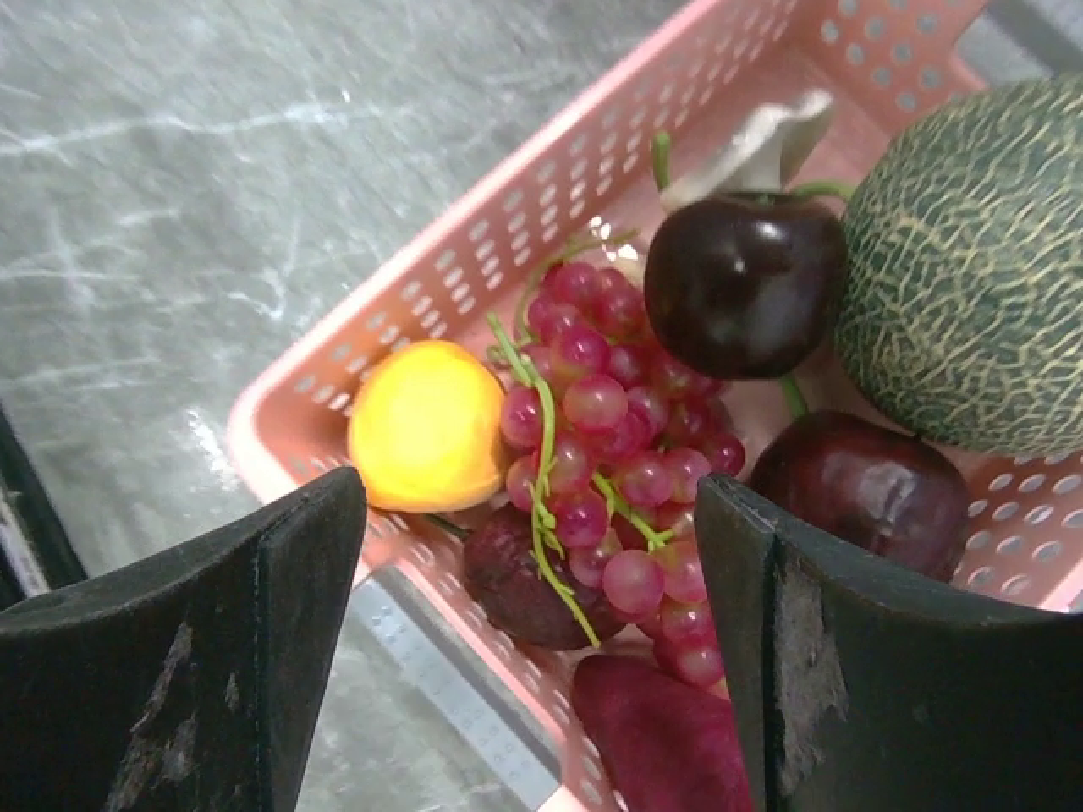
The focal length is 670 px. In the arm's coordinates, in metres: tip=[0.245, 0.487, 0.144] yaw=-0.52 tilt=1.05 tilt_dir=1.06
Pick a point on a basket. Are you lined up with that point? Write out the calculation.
Basket: at (728, 58)
Where the gripper would land if it went straight down: (545, 485)
Gap right in the image ≈ 0.070 m
Gap up in the image ≈ 0.167 m
Image right, in the arm's axes = (cos(yaw), sin(yaw)) = (cos(-0.52), sin(-0.52)) = (0.868, -0.497)
Image up, in the arm's axes = (-sin(yaw), cos(yaw)) = (0.497, 0.868)
Move = gap right × image right + gap up × image up = 0.070 × (0.868, -0.497) + 0.167 × (0.497, 0.868) = (0.144, 0.110) m
Goal = tip + move = (0.245, 0.487) + (0.144, 0.110) = (0.389, 0.597) m
Distance to move = √(0.144² + 0.110²) = 0.181 m
Lined up (within 0.02 m)? 0.181 ≥ 0.02, so no
